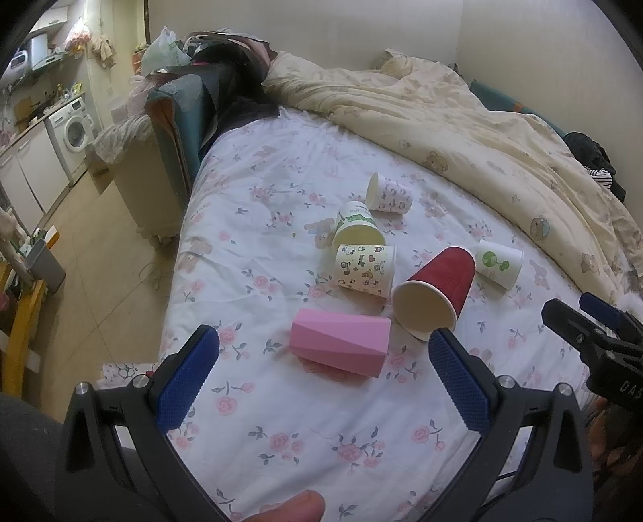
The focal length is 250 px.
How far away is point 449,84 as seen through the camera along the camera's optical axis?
3.000ft

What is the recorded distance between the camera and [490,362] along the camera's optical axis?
256 millimetres

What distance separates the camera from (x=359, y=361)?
0.729ft

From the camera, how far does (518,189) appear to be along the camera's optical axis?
40.6 centimetres

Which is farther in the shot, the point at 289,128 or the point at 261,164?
the point at 289,128

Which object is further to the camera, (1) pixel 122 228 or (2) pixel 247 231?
(1) pixel 122 228

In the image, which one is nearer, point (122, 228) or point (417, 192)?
point (417, 192)

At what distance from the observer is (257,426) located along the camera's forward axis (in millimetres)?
195

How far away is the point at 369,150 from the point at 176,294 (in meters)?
0.55

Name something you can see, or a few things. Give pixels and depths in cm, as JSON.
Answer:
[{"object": "pink cup", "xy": [340, 344], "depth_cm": 22.5}, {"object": "bed", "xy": [256, 257], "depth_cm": 34.6}]

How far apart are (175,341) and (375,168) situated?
20.37 inches

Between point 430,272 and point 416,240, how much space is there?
14.8 centimetres

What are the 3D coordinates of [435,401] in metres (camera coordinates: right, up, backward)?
(0.130, -0.166, -0.229)

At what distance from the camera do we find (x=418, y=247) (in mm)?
390

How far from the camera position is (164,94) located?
31.6cm

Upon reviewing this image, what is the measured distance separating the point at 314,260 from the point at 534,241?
18.75 inches

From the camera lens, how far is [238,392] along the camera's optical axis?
217 mm

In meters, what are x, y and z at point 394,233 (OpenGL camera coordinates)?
(0.122, 0.043, -0.410)
